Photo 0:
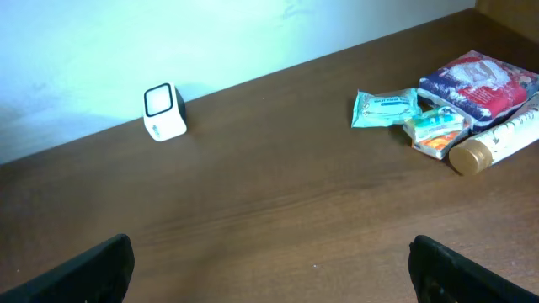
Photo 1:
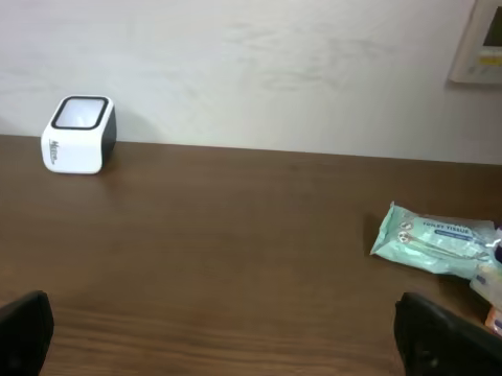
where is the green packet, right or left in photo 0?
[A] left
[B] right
B
